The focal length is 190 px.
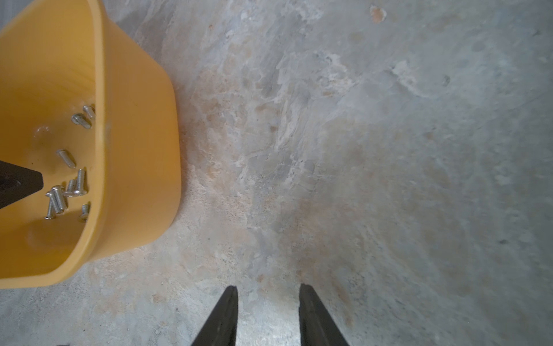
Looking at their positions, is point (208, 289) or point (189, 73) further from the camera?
point (189, 73)

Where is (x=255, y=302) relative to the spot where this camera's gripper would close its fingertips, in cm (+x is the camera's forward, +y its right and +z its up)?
(3.4, -0.9, -2.3)

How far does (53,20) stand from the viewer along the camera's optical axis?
0.132m

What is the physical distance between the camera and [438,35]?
10.6 cm

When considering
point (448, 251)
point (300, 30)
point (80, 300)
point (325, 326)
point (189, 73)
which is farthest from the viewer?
point (80, 300)

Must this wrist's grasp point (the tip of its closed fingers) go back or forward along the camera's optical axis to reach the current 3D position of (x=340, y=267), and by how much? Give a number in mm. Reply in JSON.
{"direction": "forward", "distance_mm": 18}

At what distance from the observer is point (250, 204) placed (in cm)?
13.6

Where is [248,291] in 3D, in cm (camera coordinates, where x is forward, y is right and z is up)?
(13.1, -1.3, -6.8)

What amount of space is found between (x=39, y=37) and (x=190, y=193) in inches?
5.92

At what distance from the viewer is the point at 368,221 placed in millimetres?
111

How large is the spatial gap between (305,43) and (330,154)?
2.94 inches

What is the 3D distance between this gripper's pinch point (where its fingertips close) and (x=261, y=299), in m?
0.039

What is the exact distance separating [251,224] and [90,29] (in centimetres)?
17.2

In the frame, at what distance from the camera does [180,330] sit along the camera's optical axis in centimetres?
14.8

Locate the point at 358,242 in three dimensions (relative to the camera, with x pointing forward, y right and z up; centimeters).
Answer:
(11.1, 5.2, -3.2)

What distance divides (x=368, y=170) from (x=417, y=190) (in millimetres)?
26

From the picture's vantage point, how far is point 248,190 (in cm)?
13.8

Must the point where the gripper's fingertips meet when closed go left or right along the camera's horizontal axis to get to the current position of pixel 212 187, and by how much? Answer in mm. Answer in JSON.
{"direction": "left", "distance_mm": 42}

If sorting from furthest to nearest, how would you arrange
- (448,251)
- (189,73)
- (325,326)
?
(189,73) → (448,251) → (325,326)

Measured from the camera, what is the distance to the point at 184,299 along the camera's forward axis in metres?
0.149

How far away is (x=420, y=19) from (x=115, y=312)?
301mm

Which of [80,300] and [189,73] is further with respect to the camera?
[80,300]

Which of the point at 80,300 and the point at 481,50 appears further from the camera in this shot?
the point at 80,300

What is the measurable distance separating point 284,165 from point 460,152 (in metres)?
0.093

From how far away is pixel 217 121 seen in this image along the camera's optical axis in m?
0.151

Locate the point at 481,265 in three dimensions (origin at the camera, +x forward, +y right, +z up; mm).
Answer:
(93, 103, -37)

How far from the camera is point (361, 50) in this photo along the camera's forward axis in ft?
0.391
